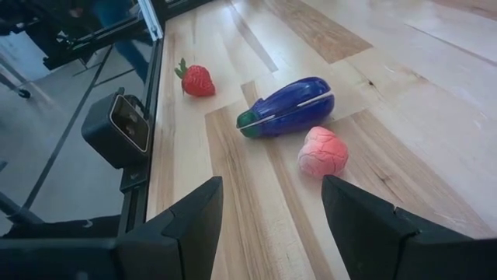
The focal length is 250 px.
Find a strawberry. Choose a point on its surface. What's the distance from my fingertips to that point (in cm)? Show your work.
Where the fingertips would meet: pixel (274, 184), depth ~ 10.9 cm
Strawberry: pixel (197, 85), depth ~ 26.0 cm
Ahead = object depth - fingertip depth = 26.0 - 10.9 = 15.1 cm
Right of the fingertips ~ -6.4 cm
Down from the fingertips ~ -7.6 cm
Straight-line distance = sqrt(ahead**2 + right**2 + down**2) = sqrt(15.1**2 + (-6.4)**2 + (-7.6)**2) = 18.1 cm
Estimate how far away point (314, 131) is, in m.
0.155
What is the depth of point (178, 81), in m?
0.316
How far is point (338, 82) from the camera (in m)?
0.219
